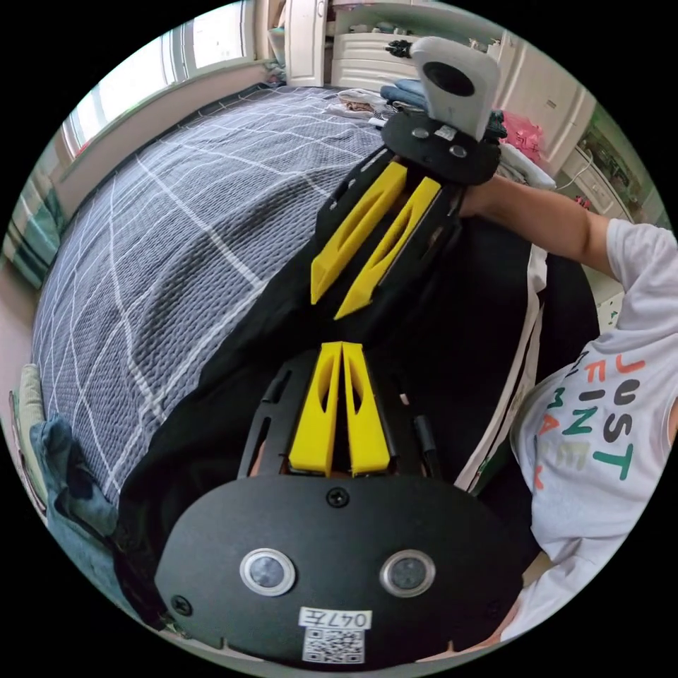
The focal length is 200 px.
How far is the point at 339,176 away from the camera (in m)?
0.349

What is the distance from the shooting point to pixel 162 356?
202 mm

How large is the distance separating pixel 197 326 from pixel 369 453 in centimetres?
26.4

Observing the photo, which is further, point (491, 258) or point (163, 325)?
point (491, 258)

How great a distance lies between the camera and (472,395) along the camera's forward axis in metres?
0.204

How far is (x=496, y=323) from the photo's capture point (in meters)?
0.242

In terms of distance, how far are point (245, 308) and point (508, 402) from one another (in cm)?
36.6

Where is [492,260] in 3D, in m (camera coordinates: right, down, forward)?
(0.286, -0.157, 0.289)

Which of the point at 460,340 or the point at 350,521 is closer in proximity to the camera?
the point at 350,521

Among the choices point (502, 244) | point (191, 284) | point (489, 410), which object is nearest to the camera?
point (489, 410)

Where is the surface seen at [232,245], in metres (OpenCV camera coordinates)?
(-0.174, -0.159, 0.268)

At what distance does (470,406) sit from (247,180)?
0.599m

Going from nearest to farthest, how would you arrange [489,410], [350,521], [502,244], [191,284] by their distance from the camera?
[350,521]
[489,410]
[191,284]
[502,244]

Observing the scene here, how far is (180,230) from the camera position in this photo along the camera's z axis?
0.274 metres

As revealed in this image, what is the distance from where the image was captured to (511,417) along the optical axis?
0.769 feet

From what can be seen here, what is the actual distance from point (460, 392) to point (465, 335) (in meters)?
0.077

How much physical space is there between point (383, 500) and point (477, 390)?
224 millimetres

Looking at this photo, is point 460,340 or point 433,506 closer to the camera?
point 433,506

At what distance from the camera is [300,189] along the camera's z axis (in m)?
0.313

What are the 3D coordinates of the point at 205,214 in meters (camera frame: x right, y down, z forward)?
(-0.279, -0.267, 0.297)

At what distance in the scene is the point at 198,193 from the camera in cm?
31.4

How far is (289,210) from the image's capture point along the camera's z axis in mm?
299

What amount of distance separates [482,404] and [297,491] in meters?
0.241
